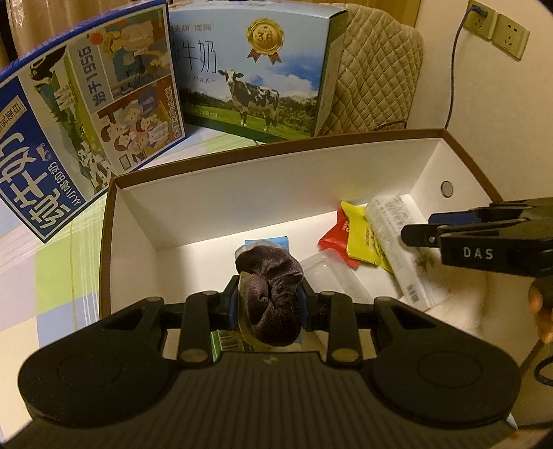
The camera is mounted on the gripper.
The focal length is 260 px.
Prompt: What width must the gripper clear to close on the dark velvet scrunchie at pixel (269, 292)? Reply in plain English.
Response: Maybe 1.1 inches.

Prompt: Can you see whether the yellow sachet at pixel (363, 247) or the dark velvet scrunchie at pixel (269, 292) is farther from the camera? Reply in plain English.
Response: The yellow sachet is farther.

